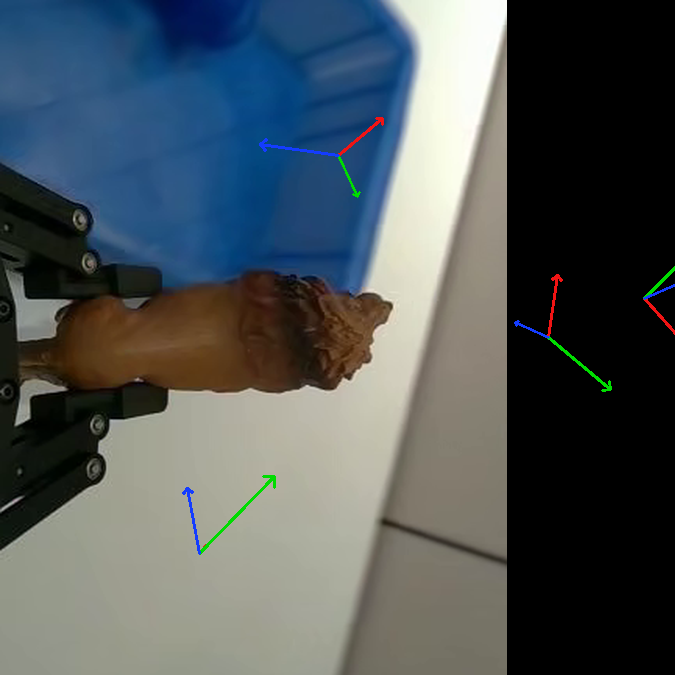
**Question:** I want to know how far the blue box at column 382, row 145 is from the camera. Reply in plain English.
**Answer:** The estimated depth of the blue box at column 382, row 145 from the camera is 11.9 inches.

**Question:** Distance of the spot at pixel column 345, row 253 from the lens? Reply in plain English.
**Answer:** The spot at pixel column 345, row 253 lies at roughly 11.8 inches from the camera.

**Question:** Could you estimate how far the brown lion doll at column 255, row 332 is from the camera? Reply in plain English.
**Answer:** The scene depth at the brown lion doll at column 255, row 332 is 6.3 inches.

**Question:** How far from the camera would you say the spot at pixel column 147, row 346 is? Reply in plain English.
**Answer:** The distance between the lens and the spot at pixel column 147, row 346 is 6.2 inches.

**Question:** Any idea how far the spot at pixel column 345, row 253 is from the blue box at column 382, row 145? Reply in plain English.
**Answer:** Measured point to point, the spot at pixel column 345, row 253 and the blue box at column 382, row 145 are 2.3 inches apart.

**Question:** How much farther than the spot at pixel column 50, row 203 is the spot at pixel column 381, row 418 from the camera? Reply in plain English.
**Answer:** The range offset of the spot at pixel column 381, row 418 beyond the spot at pixel column 50, row 203 is 12.0 inches.

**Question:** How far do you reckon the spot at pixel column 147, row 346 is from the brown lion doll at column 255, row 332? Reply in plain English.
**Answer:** The distance from the spot at pixel column 147, row 346 to the brown lion doll at column 255, row 332 is 1.1 inches.

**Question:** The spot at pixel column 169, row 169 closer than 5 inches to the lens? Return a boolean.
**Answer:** False

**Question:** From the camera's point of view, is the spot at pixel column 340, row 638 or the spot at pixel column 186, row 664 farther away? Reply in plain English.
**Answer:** Out of the spot at pixel column 186, row 664 and the spot at pixel column 340, row 638, the one further from the camera is the spot at pixel column 340, row 638.

